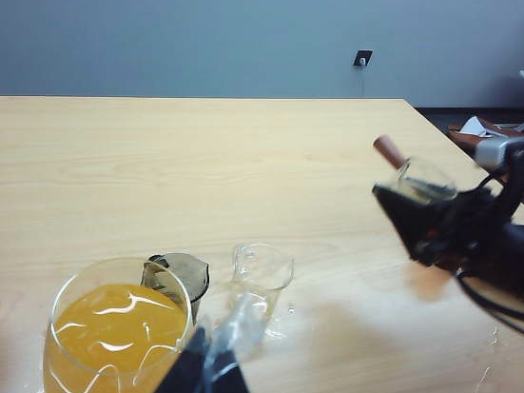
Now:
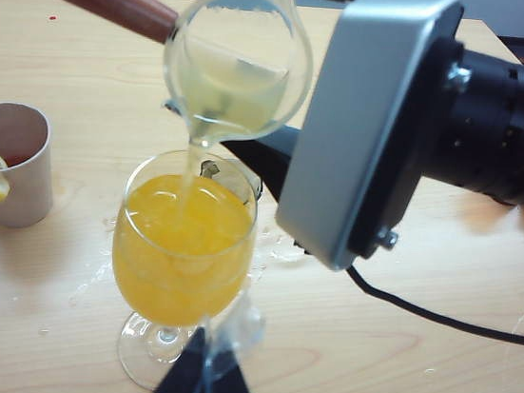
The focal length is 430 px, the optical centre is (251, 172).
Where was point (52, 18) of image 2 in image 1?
out of view
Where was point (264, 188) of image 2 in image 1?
[212, 278]
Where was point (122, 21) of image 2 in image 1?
moved
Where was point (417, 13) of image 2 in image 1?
moved
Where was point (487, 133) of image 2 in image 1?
moved
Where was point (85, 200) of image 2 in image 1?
[23, 312]
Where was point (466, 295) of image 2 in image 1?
[423, 367]
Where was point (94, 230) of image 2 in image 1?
[33, 345]
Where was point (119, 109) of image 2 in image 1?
[61, 212]
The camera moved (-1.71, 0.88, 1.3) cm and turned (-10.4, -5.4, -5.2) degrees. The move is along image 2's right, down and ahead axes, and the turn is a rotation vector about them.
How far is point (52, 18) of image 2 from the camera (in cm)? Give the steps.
Match in image 1: out of view, so can't triangulate
Depth: about 59.6 cm
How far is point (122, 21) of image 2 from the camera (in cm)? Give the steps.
Match in image 1: it moved, so can't triangulate
Depth: about 17.4 cm
